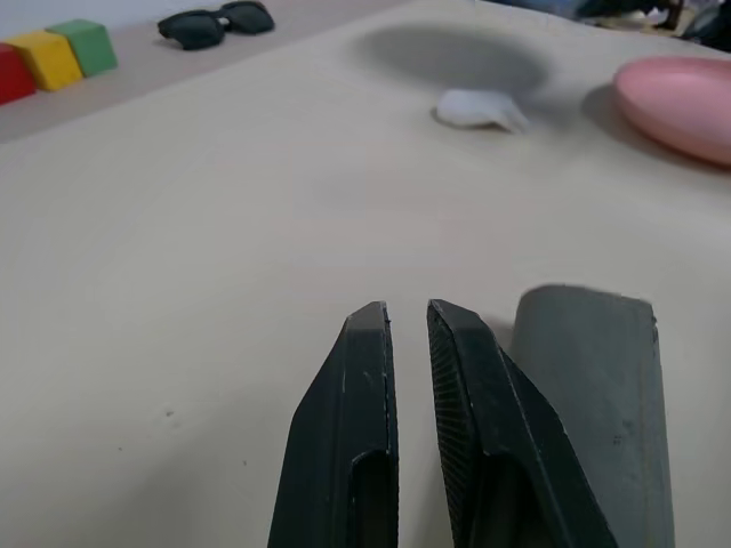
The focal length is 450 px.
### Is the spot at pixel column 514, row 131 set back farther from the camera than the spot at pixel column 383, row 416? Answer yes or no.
Yes

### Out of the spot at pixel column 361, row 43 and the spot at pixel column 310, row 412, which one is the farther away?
The spot at pixel column 361, row 43

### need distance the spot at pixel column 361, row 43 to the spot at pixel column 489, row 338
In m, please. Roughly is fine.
0.53m

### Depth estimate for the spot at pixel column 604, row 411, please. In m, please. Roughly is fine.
0.15m

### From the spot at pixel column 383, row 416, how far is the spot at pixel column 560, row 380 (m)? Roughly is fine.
0.12m

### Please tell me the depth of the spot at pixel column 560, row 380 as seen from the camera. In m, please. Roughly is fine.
0.16m

